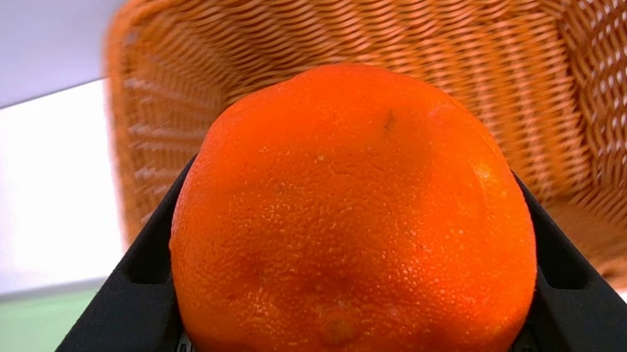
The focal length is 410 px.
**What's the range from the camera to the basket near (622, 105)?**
22.2 cm.

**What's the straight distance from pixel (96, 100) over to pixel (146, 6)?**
17.3 cm.

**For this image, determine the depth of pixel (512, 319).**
7.0 cm.

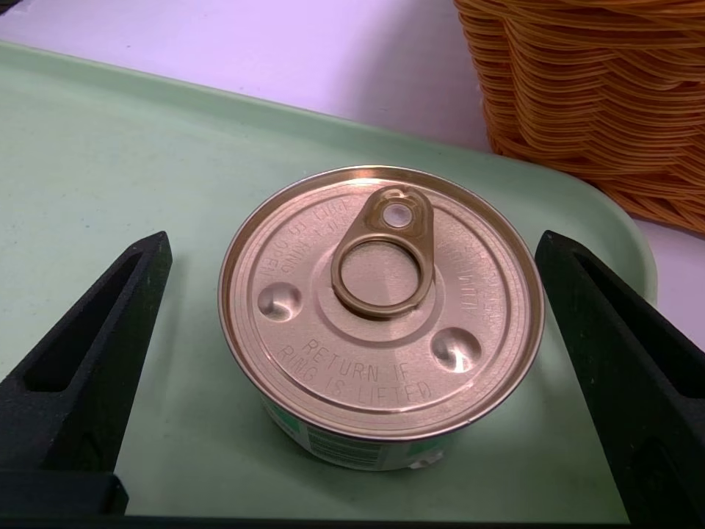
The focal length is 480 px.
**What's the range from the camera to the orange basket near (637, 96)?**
12.7 cm.

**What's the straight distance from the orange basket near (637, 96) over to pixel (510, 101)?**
3.7 cm.

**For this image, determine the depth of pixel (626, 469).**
9.3 cm.

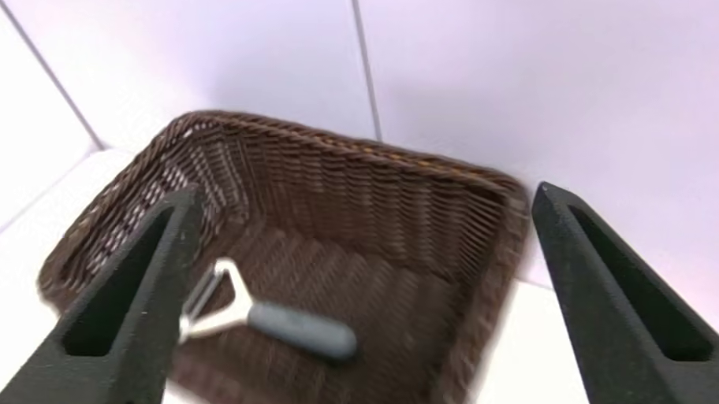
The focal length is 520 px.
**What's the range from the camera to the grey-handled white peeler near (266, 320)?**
39.6 cm.

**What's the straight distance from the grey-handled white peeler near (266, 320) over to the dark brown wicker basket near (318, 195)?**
11.0 cm.

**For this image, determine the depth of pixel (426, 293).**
42.4 cm.

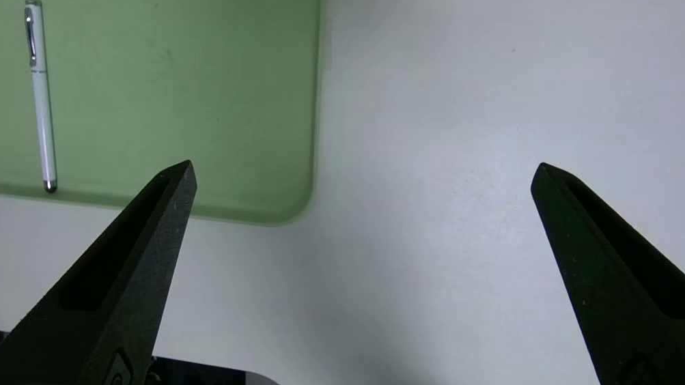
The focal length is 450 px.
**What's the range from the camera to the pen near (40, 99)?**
31.6 cm.

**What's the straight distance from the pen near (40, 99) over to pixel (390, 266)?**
28.4 cm.

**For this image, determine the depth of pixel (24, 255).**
35.4 cm.

